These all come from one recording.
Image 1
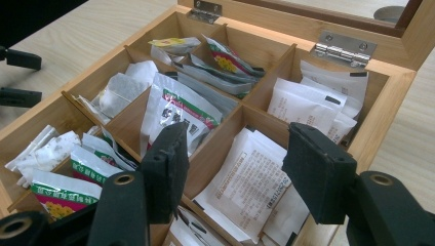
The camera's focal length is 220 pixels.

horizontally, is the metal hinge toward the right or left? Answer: right
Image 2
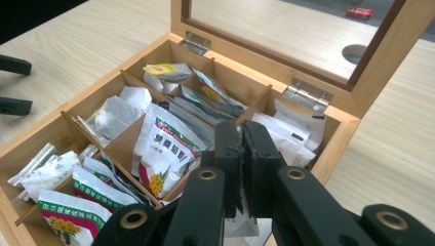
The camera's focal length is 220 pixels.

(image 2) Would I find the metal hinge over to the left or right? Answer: right
